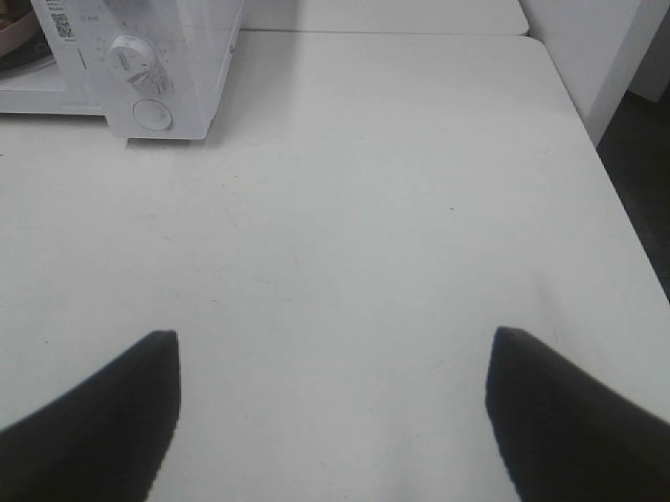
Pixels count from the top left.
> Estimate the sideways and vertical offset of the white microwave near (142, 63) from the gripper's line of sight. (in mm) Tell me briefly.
Go 153 millimeters to the left and 46 millimeters up.
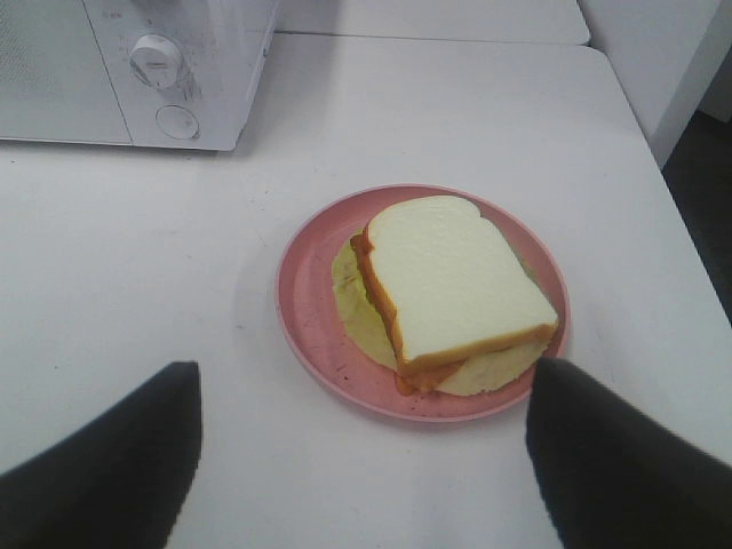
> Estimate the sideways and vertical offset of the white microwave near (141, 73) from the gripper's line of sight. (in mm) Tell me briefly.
Go 168 millimeters to the left and 41 millimeters up.
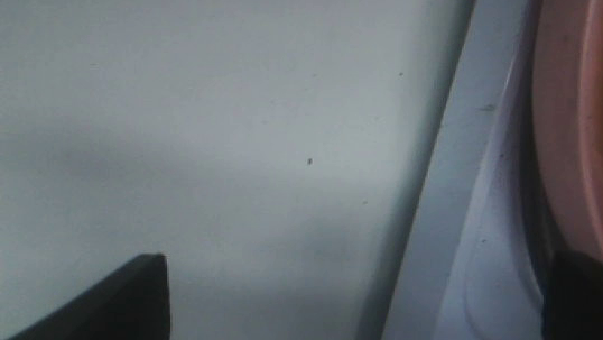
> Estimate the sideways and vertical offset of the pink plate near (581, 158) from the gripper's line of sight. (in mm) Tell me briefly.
Go 77 millimeters to the right and 1 millimeter up.
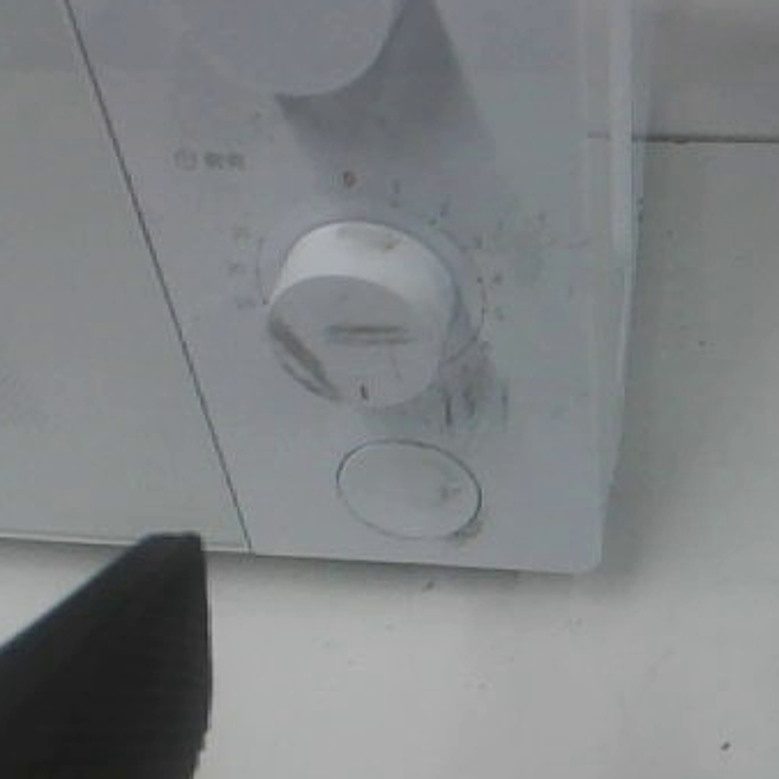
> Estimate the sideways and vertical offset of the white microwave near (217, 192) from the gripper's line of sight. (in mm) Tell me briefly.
Go 62 millimeters to the left and 11 millimeters up.
